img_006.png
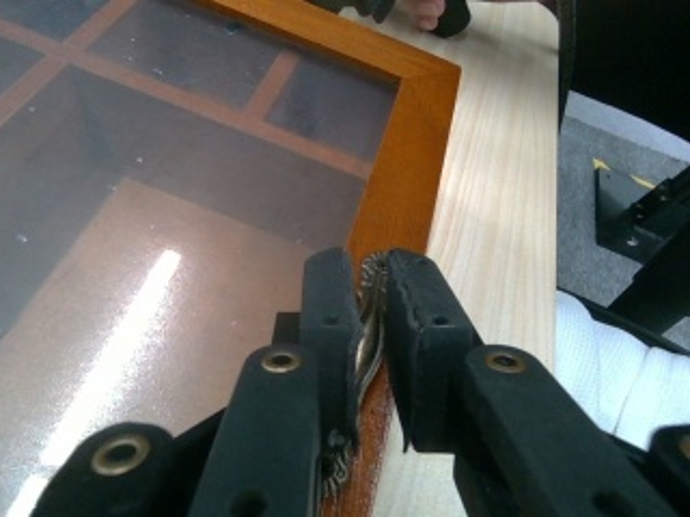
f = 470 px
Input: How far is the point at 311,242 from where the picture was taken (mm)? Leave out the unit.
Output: 193
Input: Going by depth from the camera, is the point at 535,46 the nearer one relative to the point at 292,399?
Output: No
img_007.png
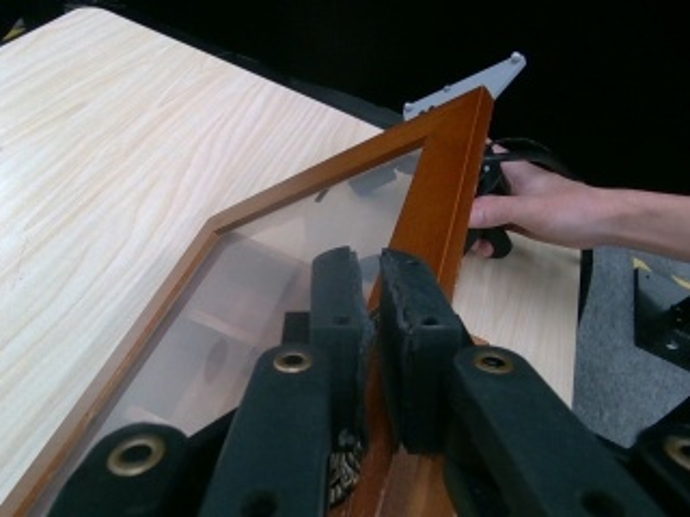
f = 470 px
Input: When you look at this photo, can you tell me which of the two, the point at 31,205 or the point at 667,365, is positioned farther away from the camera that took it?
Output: point at 667,365
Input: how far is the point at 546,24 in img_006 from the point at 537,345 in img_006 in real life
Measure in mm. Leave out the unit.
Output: 286
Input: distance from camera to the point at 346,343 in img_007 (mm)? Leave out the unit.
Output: 80
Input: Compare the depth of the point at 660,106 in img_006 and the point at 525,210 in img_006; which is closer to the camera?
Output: point at 525,210 in img_006
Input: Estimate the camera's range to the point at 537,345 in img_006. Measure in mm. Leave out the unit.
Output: 210
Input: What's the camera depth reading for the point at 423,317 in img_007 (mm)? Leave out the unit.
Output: 80
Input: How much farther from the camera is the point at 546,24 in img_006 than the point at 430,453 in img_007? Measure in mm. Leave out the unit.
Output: 290
